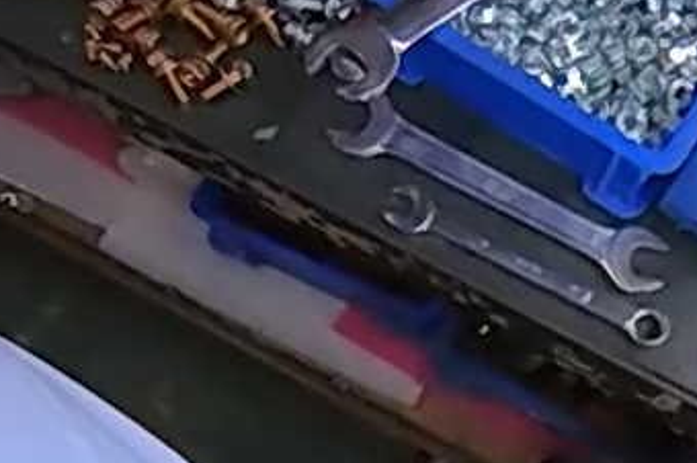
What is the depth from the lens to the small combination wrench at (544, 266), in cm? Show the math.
Opposite edges: (386, 199), (670, 334)
Physical size parallel to the image plane ≈ 13.4 cm
Apparent size = √((670 - 386)² + (334 - 199)²) = 314 px
Focal length ≈ 1180 px
Distance = focal length × physical size / apparent size = 1180 × 13.4 / 314 = 50.4 cm
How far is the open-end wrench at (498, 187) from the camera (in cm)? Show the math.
Opposite edges: (332, 131), (657, 292)
Physical size parallel to the image plane ≈ 15.7 cm
Apparent size = √((657 - 332)² + (292 - 131)²) = 363 px
Distance = focal length × physical size / apparent size = 1180 × 15.7 / 363 = 51.0 cm
